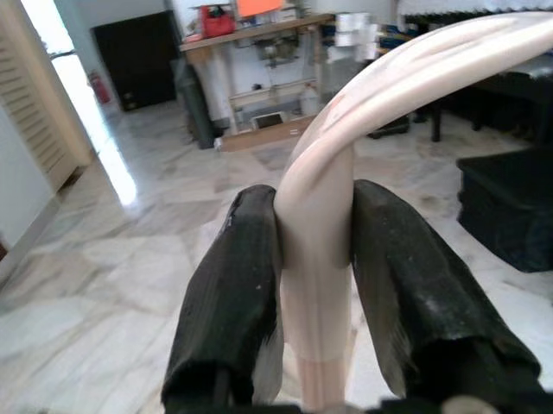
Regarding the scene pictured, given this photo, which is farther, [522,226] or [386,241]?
[522,226]

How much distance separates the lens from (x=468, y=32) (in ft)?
0.21

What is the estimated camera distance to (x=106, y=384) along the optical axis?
0.97 metres

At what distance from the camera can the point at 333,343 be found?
11.3 centimetres

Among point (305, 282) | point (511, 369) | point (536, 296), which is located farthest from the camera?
point (536, 296)

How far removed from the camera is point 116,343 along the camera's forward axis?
1077mm

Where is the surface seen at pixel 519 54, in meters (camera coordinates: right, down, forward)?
(0.043, -0.026, 0.062)

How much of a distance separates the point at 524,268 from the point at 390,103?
1.19 meters

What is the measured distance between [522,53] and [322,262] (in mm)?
60

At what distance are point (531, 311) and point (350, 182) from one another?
1081 millimetres

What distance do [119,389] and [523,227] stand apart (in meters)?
1.19

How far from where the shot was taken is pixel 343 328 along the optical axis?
114 mm

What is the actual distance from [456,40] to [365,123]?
2.3 centimetres

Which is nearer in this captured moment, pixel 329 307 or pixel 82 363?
pixel 329 307

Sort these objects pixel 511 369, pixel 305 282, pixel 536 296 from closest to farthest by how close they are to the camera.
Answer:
pixel 511 369 → pixel 305 282 → pixel 536 296

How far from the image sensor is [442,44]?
65mm

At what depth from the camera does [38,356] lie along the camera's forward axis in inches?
42.94

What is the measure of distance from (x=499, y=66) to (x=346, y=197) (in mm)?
38

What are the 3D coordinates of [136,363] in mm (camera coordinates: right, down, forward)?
(-410, 466, 1006)

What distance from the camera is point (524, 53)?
6.2 cm

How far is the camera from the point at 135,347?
105.1 centimetres

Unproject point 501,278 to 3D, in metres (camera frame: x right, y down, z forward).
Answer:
(0.647, 0.220, 1.011)

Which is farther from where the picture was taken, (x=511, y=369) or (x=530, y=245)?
(x=530, y=245)
